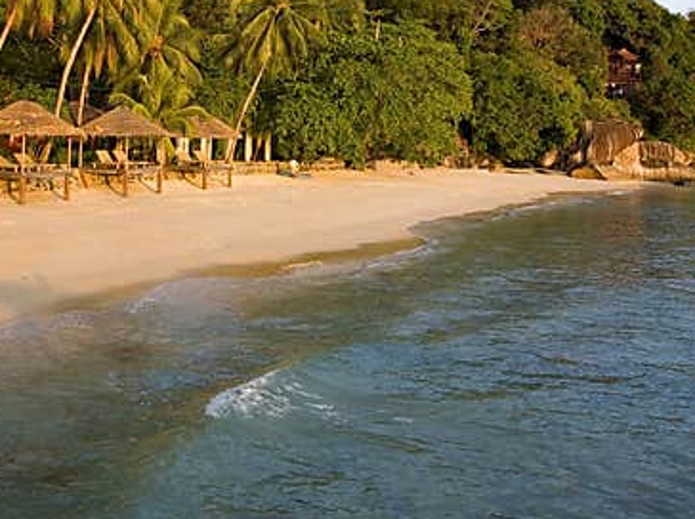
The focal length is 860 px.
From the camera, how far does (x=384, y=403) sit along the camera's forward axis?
377 inches

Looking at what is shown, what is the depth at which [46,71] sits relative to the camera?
31.5m

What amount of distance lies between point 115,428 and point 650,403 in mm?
6125

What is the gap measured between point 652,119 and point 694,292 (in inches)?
1908

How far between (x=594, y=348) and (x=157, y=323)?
20.7 feet

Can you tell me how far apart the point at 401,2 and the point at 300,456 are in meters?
48.0

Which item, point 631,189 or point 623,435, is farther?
point 631,189

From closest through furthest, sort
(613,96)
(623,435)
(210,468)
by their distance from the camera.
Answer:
1. (210,468)
2. (623,435)
3. (613,96)

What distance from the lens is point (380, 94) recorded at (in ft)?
130

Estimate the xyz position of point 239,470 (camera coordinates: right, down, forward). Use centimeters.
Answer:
(-96, 182, 750)

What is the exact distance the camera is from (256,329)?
12.4 metres

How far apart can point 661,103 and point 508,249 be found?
4433cm

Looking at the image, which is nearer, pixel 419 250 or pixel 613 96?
pixel 419 250

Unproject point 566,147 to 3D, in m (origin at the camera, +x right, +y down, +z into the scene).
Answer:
(14.07, -7.42, 57.81)

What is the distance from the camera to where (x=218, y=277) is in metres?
16.2

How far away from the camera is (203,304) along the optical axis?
45.0 ft

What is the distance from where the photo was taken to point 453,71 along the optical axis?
4570 centimetres

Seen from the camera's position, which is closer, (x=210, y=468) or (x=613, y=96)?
(x=210, y=468)

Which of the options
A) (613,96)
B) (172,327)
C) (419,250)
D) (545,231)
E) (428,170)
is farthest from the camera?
(613,96)

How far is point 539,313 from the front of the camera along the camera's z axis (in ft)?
50.2

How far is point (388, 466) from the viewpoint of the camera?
790 cm

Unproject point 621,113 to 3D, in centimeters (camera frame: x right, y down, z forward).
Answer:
(1864, -1021, 6131)

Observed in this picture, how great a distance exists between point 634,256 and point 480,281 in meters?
7.29
